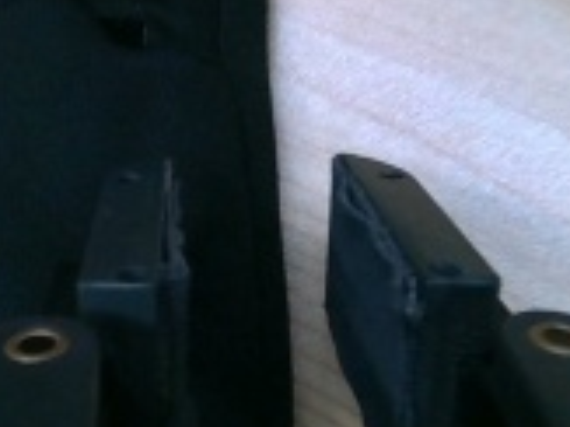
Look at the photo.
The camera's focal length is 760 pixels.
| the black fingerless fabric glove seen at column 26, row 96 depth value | 12 cm. |
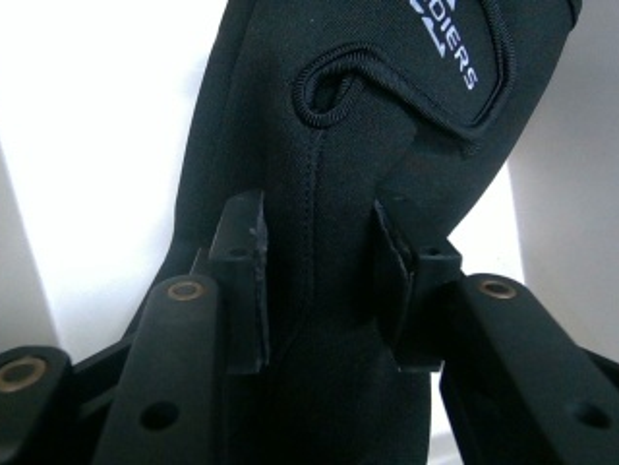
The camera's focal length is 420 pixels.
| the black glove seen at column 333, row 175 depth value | 9 cm. |
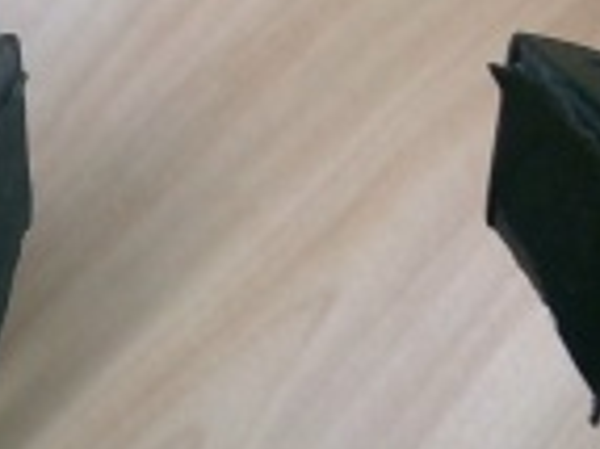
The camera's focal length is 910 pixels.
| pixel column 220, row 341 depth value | 23 cm. |
